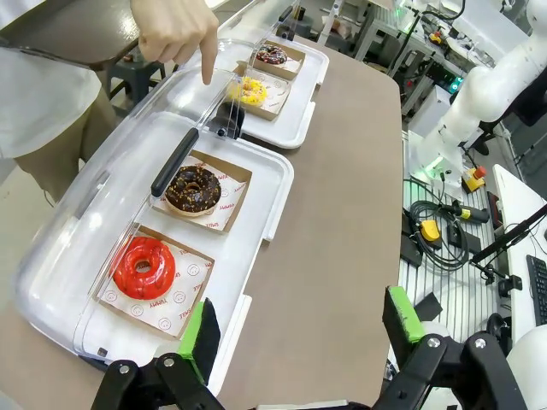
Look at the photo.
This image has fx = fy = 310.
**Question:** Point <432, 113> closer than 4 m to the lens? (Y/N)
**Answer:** Y

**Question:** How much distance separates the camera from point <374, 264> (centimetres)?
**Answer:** 54.5

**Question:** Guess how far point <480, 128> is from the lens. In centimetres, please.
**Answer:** 189.3

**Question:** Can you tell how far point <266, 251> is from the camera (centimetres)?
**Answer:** 50.2

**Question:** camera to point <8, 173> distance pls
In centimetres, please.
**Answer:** 132.3

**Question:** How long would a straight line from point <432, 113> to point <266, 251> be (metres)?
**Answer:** 2.020

